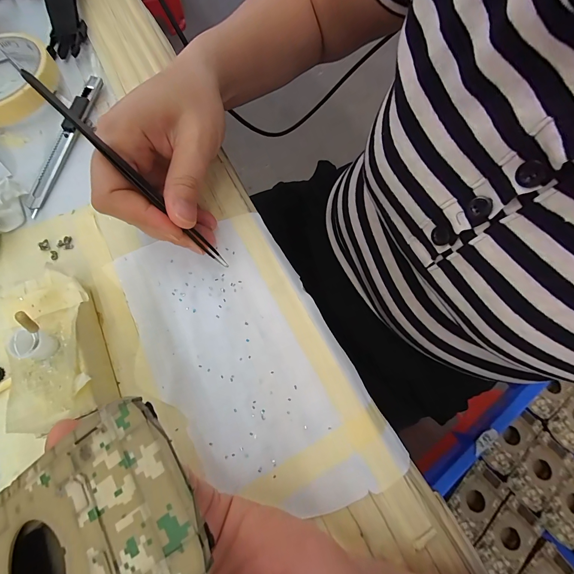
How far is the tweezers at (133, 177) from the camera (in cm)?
16.5
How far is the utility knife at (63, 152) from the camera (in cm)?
22.9
